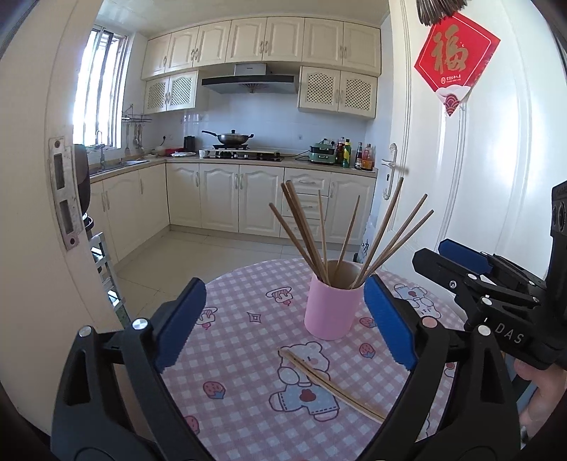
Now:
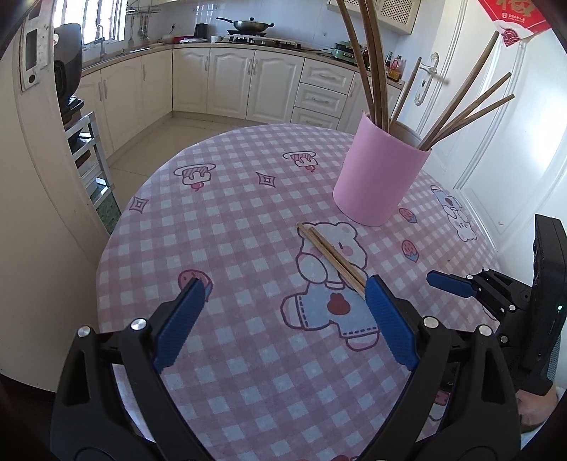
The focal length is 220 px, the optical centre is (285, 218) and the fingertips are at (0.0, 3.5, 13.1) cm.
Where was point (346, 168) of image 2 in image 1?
[308, 306]
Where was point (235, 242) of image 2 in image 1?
[237, 364]
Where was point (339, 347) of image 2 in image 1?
[309, 420]
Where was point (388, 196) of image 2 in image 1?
[339, 321]
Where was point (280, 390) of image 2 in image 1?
[272, 445]
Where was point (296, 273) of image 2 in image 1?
[278, 379]
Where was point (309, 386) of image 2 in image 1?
[290, 442]
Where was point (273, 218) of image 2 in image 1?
[260, 346]
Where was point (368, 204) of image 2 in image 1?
[326, 328]
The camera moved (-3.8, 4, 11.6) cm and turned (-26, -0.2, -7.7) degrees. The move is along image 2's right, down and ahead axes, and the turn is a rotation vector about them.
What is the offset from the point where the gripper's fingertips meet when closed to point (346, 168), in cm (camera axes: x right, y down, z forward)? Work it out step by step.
In image 1: (308, 306)
Lens distortion: small
With the camera's turn undone = (308, 306) rotated by (26, 0.2, 7.7) degrees = (302, 204)
Shift in x = 302 - 346 = -44 px
Pixels from centre = 302 - 285 = 17 px
Depth = (focal length * move right - pixels from centre * move ahead) / shift = (220 * (-3.8) - 17 * 11.6) / (-44) = (-836 - 197.2) / (-44) = -1033.2 / (-44) = 23.5 cm
Right of the camera: about 6.9 cm
Down from the camera: about -5.6 cm
Offset = (right, down, depth) - fingertips = (6.9, -5.6, 23.5) - (0.0, 3.5, 13.1) = (6.9, -9.1, 10.4) cm
Between the fingers? no
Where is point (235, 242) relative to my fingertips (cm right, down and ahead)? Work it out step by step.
In image 1: (237, 364)
Lens distortion: too large to triangulate
Depth by eye: about 19.3 cm
Right of the camera = (x - centre x) * depth / focal length = (235 - 285) * 19.3 / 220 = -4.4 cm
Down from the camera = (y - centre y) * depth / focal length = (242 - 218) * 19.3 / 220 = 2.1 cm
Offset = (right, down, depth) - fingertips = (-4.4, 2.1, 19.3) - (0.0, 3.5, 13.1) = (-4.4, -1.4, 6.2) cm
Between the fingers? no
